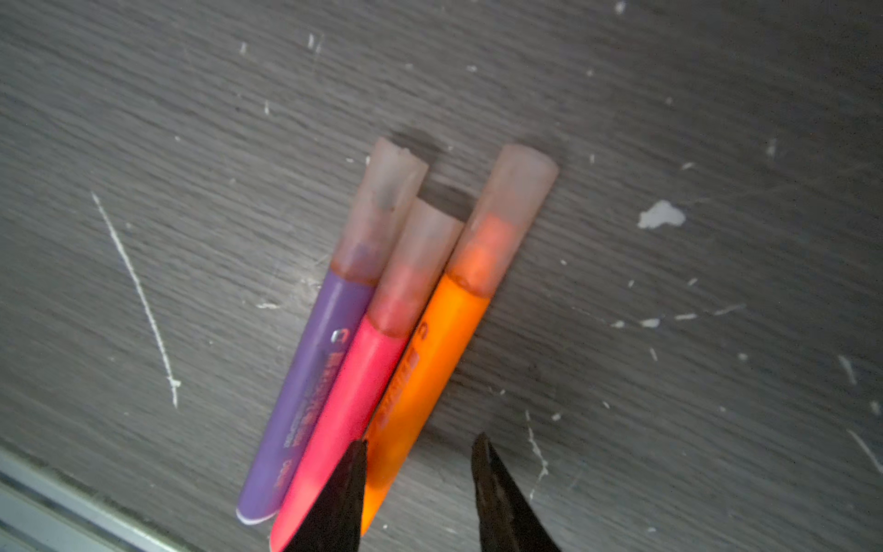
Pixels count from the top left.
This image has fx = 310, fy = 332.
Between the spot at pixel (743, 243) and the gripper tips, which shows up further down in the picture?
The gripper tips.
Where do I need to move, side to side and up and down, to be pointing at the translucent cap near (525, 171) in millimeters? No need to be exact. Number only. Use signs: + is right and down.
[27, -75]
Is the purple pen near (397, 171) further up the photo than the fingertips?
Yes.
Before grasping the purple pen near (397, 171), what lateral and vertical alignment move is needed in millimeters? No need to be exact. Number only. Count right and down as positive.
[-6, -75]
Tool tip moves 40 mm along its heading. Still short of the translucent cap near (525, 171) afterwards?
No.
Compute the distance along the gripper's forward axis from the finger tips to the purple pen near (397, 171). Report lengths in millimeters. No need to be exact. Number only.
20
